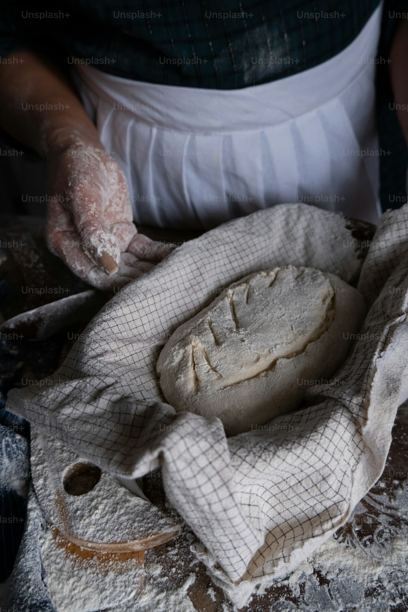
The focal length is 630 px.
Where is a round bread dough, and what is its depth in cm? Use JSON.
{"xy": [260, 346], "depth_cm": 62.2}
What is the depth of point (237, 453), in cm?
51.1
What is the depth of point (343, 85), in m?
0.790
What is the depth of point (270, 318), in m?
0.650
